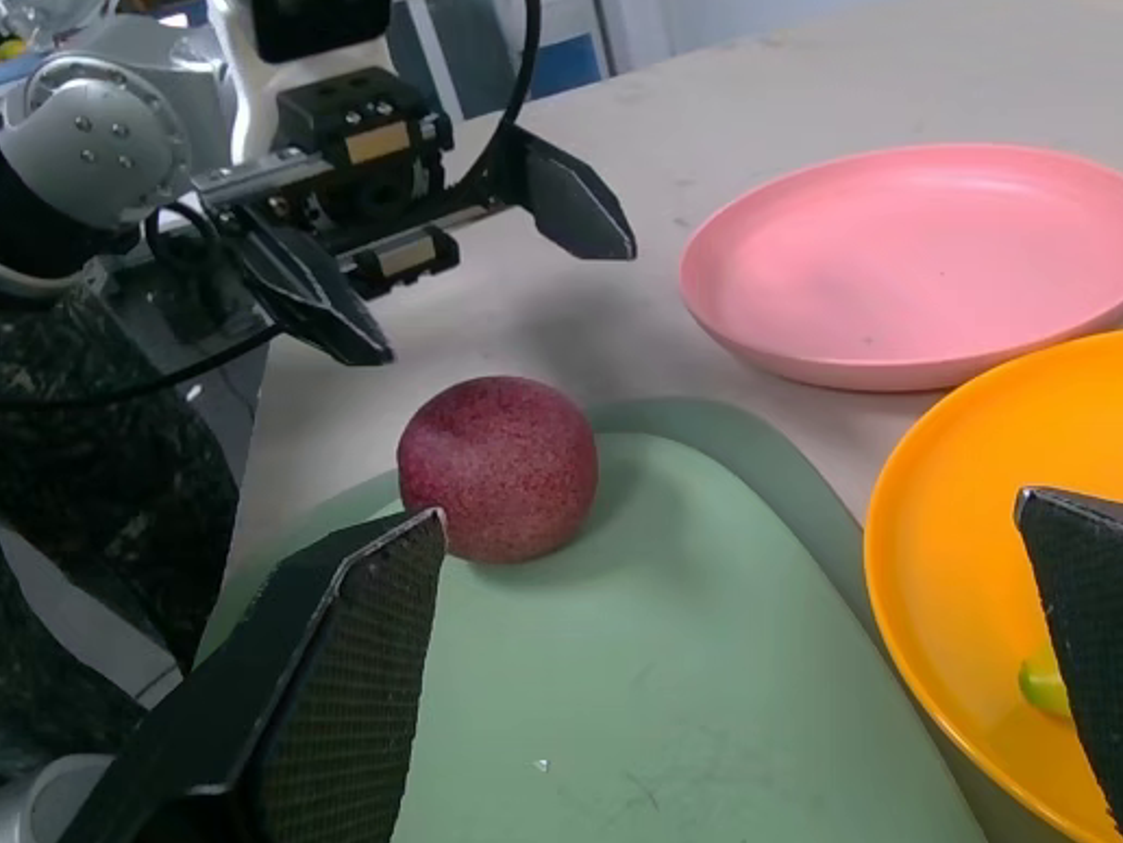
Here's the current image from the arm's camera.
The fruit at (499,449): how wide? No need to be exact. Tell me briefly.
Measured across, the fruit at (499,449) comes to 0.06 metres.
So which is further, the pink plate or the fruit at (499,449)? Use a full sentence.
Of the pink plate and the fruit at (499,449), the camera is farther from the pink plate.
